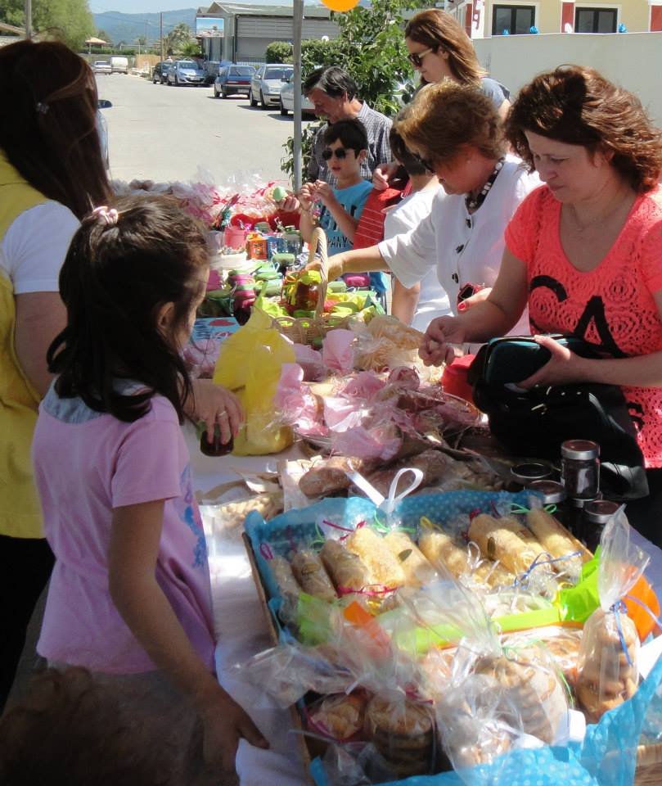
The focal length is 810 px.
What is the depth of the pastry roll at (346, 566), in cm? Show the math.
Opposite edges: (330, 538), (358, 593)
Physical span ≈ 11.3 cm
Apparent span = √((358 − 330)² + (593 − 538)²) = 62 px
Distance from the camera = focal length × physical span / apparent span = 810 × 11.3 / 62 = 147.6 cm
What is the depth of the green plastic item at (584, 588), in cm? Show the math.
Opposite edges: (598, 552), (564, 623)
Physical span ≈ 13.0 cm
Apparent span = √((598 − 564)² + (623 − 552)²) = 79 px
Distance from the camera = focal length × physical span / apparent span = 810 × 13.0 / 79 = 133.3 cm
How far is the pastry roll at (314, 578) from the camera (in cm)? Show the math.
Opposite edges: (301, 548), (328, 602)
Physical span ≈ 11.1 cm
Apparent span = √((328 − 301)² + (602 − 548)²) = 60 px
Distance from the camera = focal length × physical span / apparent span = 810 × 11.1 / 60 = 149.8 cm
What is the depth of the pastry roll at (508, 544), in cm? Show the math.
Opposite edges: (470, 523), (532, 564)
Physical span ≈ 14.3 cm
Apparent span = √((532 − 470)² + (564 − 523)²) = 74 px
Distance from the camera = focal length × physical span / apparent span = 810 × 14.3 / 74 = 156.5 cm
